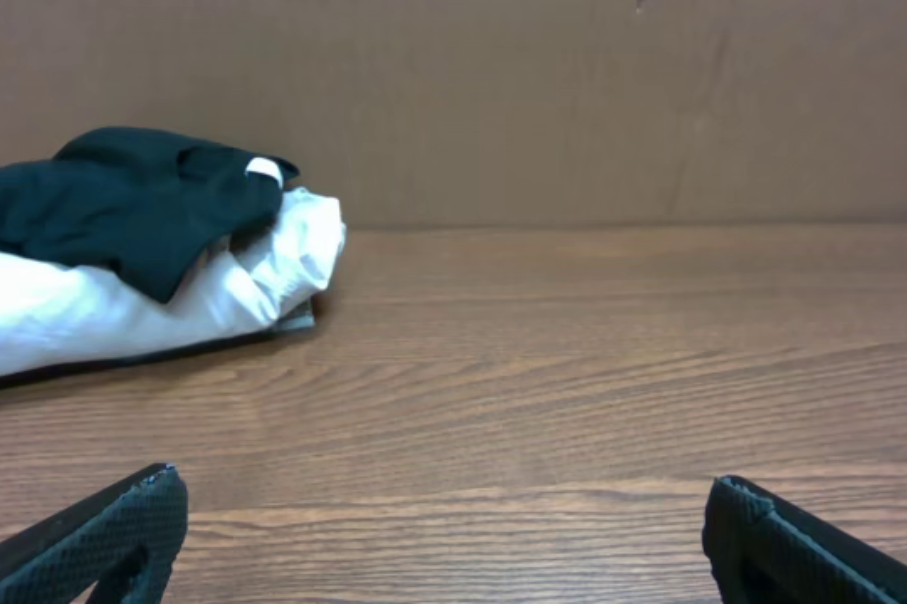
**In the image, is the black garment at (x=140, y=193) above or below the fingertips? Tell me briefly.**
The black garment at (x=140, y=193) appears above the fingertips in the image.

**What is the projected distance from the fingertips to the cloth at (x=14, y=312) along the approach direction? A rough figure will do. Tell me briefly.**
About 22 cm.

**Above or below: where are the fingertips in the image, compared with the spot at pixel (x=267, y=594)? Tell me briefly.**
The fingertips appear above the spot at pixel (x=267, y=594) in the image.

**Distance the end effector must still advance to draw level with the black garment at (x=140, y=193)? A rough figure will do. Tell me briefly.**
About 32 cm, forward only.

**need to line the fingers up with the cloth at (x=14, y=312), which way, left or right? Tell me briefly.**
Left, that's it.

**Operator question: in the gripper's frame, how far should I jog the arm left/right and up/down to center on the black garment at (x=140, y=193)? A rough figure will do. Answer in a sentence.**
Move 23 cm to the left and 3 cm down.

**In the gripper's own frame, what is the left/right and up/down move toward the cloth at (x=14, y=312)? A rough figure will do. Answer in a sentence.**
The alignment correction needed for the cloth at (x=14, y=312) in the gripper's own frame is 26 cm to the left and 8 cm down.

